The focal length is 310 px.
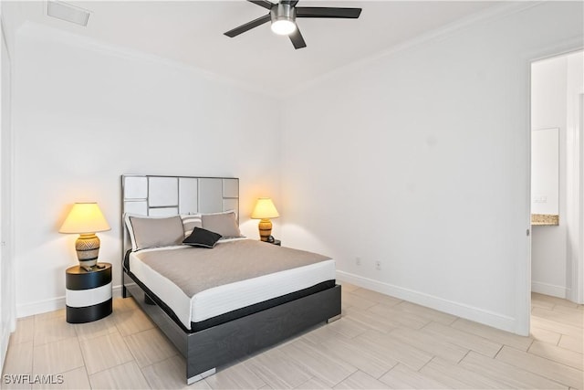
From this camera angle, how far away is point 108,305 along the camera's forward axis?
119 inches

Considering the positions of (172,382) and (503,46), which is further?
(503,46)

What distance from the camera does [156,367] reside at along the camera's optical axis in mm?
2178

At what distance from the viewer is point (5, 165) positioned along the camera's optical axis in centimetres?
243

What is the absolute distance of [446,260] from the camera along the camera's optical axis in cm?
317

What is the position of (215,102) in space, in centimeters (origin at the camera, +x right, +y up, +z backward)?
(-111, 134, -443)

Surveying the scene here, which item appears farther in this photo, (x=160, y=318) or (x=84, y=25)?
(x=84, y=25)

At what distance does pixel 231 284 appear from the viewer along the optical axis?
2254 millimetres

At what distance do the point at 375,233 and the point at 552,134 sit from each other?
237 cm

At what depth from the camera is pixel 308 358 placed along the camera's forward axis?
2322 millimetres

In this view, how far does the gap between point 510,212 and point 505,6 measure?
182 centimetres

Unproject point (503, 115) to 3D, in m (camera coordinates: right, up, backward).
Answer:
(1.93, 0.72, -2.79)

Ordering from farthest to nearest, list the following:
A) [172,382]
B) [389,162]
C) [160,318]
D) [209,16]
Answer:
[389,162]
[209,16]
[160,318]
[172,382]

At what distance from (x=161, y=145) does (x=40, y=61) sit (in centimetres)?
140

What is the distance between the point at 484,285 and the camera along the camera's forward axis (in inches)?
114

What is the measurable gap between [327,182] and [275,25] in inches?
96.4

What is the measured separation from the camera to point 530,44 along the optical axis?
2633 mm

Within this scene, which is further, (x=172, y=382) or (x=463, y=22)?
(x=463, y=22)

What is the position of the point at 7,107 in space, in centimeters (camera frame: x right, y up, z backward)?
(-231, 71, -249)

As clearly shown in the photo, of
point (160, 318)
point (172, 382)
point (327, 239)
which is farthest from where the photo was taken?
point (327, 239)

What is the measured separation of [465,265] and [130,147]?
13.0 ft

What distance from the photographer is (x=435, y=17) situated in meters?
2.95

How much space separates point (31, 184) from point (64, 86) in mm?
1082
